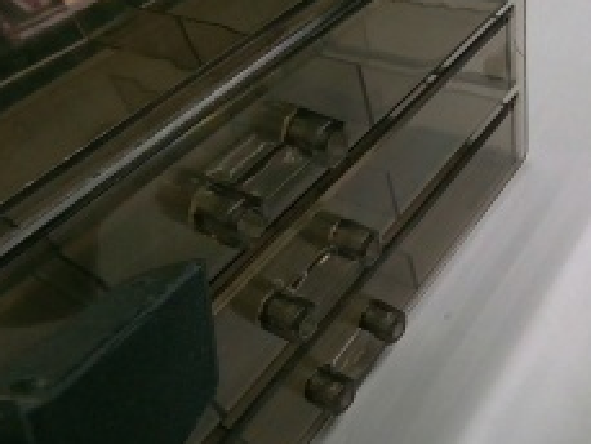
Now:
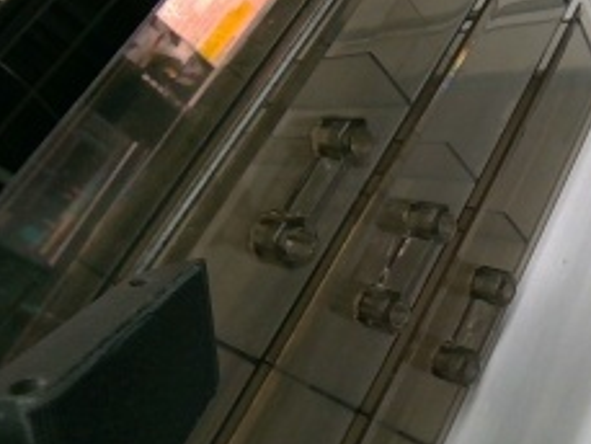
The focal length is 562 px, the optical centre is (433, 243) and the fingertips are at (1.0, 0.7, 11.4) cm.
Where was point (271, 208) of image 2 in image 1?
[220, 179]
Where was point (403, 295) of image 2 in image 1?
[317, 307]
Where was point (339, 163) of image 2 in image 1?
[308, 157]
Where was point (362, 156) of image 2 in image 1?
[331, 157]
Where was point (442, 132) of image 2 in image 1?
[384, 163]
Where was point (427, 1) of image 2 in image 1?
[410, 42]
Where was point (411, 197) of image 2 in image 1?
[341, 214]
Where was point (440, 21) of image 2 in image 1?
[412, 66]
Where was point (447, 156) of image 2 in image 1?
[384, 185]
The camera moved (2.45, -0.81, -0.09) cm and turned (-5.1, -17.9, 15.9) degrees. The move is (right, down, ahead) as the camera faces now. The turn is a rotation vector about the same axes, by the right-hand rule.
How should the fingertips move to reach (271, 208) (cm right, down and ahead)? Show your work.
Same point in image 1: (220, 179)
Lens distortion: small
Without the rotation = (220, 179) rotated by (5.1, 17.9, -15.9) degrees = (387, 168)
Parallax in x = 387 - 271 = 116 px
Pixels from centre = 387 - 433 = -46 px
Depth = (focal length · move right - pixels from centre · move ahead) / parallax = (562 · 2.45 - (-46) · (-0.09)) / 116 = (1376.9 - 4.14) / 116 = 1372.76 / 116 = 11.8 cm
Right of the camera = (x - centre x) · depth / focal length = (271 - 433) · 11.8 / 562 = -3.4 cm
Down from the camera = (y - centre y) · depth / focal length = (208 - 243) · 11.8 / 562 = -0.7 cm
Offset = (right, down, depth) - fingertips = (-3.4, -0.7, 11.8) - (1.0, 0.7, 11.4) = (-4.4, -1.4, 0.4) cm
Between the fingers? maybe
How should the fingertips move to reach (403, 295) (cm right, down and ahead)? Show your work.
Same point in image 1: (317, 307)
Lens distortion: small
Without the rotation = (317, 307) rotated by (5.1, 17.9, -15.9) degrees = (507, 261)
Parallax in x = 507 - 403 = 104 px
Pixels from centre = 507 - 433 = 74 px
Depth = (focal length · move right - pixels from centre · move ahead) / parallax = (562 · 2.45 - 74 · (-0.09)) / 104 = (1376.9 - (-6.66)) / 104 = 1383.56 / 104 = 13.3 cm
Right of the camera = (x - centre x) · depth / focal length = (403 - 433) · 13.3 / 562 = -0.7 cm
Down from the camera = (y - centre y) · depth / focal length = (295 - 243) · 13.3 / 562 = 1.2 cm
Offset = (right, down, depth) - fingertips = (-0.7, 1.2, 13.3) - (1.0, 0.7, 11.4) = (-1.7, 0.5, 1.9) cm
Between the fingers? no
